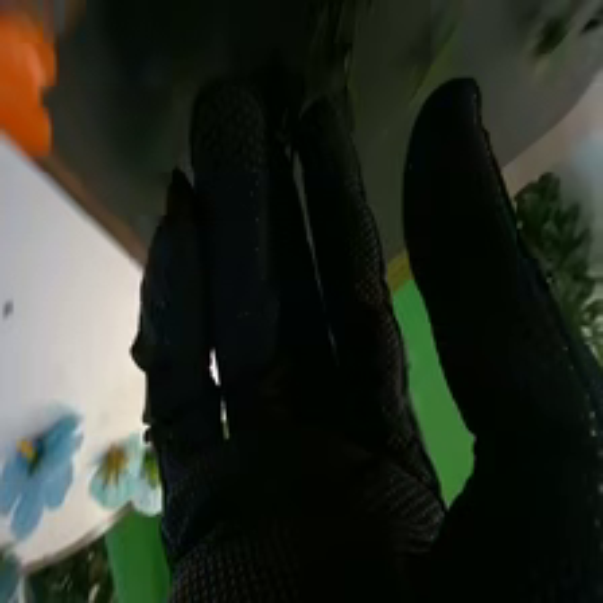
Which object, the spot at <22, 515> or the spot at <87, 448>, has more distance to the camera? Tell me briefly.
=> I think the spot at <87, 448>.
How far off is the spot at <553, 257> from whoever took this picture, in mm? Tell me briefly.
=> Looks like 2280 millimetres.
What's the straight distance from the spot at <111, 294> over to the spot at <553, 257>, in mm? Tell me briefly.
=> It's about 2914 millimetres.
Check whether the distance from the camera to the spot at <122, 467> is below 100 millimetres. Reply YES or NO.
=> NO.
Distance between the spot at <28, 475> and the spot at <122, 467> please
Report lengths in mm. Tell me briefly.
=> Approximately 85 millimetres.
